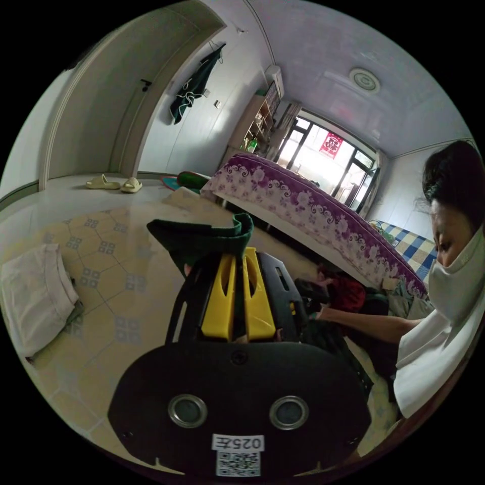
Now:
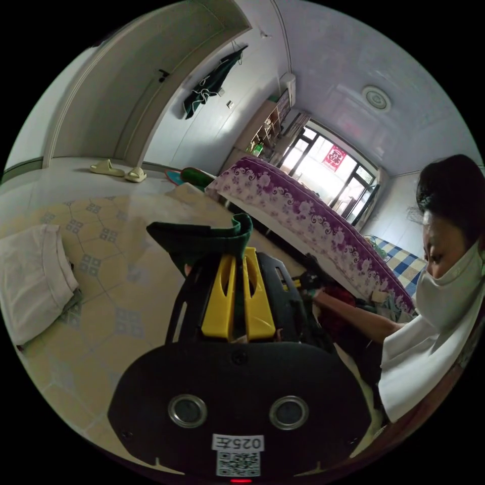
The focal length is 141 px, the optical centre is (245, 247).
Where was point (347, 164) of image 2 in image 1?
[345, 151]
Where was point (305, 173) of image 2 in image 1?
[303, 164]
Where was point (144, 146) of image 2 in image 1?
[136, 156]
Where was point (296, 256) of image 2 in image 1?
[299, 249]
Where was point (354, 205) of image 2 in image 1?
[357, 191]
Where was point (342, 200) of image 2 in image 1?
[344, 188]
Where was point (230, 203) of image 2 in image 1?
[227, 202]
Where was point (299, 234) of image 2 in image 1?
[300, 226]
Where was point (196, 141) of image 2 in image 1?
[189, 145]
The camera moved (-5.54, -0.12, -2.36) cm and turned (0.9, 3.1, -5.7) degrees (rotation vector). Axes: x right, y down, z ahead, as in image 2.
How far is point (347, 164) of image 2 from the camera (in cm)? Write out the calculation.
Match in image 1: (345, 151)
Lens distortion: too large to triangulate
Depth ≈ 352.2 cm
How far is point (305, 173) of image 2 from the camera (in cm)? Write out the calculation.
Match in image 1: (303, 164)
Lens distortion: too large to triangulate
Depth ≈ 402.2 cm
